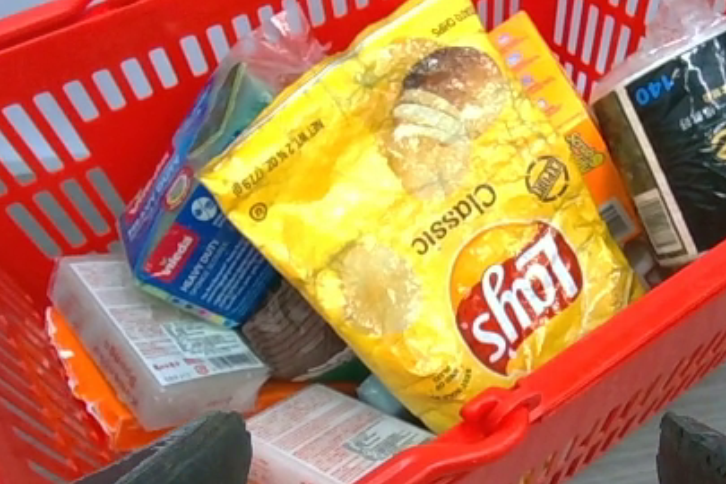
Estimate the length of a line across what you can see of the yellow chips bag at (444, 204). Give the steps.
True size: about 15.5 cm
Edge pixels: (308, 300), (550, 130)
Apparent size = sqrt((550 - 308)^2 + (300 - 130)^2) = 296 px
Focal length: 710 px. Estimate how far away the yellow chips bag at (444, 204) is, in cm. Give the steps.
Distance from the camera = focal length * true size / apparent size = 710 * 15.5 / 296 = 37.2 cm
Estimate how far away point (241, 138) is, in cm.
31.5
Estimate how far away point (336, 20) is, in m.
0.425
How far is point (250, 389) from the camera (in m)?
0.381
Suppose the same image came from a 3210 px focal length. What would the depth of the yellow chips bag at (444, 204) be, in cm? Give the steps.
Distance from the camera = focal length * true size / apparent size = 3210 * 15.5 / 296 = 168.1 cm
